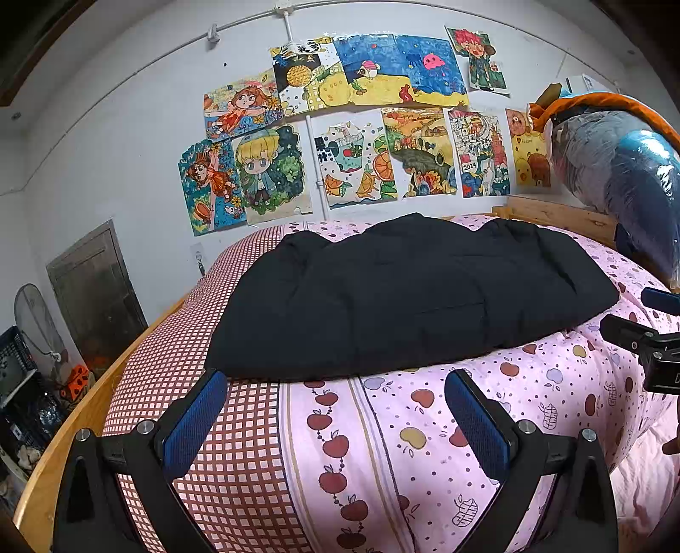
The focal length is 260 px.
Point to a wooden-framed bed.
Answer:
(60,457)

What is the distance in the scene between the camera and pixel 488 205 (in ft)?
3.017

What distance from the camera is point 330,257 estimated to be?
0.293 meters

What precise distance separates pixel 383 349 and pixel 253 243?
0.508 m

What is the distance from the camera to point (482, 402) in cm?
7.8

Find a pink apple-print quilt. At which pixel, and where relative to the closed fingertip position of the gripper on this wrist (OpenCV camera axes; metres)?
(425, 460), offset (0.061, 0.077, 0.016)

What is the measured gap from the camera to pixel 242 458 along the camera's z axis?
160 millimetres

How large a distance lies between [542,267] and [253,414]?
363 mm

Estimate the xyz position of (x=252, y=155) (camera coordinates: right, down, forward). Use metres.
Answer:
(-0.306, -0.514, 0.832)

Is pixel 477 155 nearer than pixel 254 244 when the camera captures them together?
No

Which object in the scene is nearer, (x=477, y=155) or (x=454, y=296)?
(x=454, y=296)

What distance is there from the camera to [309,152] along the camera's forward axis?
84.2cm

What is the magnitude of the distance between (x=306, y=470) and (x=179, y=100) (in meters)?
1.244

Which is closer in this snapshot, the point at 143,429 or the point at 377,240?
the point at 143,429

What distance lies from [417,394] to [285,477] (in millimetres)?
125

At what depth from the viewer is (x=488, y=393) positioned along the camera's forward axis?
7.11 inches

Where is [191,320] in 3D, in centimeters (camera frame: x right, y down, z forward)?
(-22.9, 3.9, 36.9)

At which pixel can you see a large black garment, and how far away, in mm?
(399,298), 221 mm

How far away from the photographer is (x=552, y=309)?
8.15 inches

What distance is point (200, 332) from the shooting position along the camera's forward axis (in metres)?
0.330
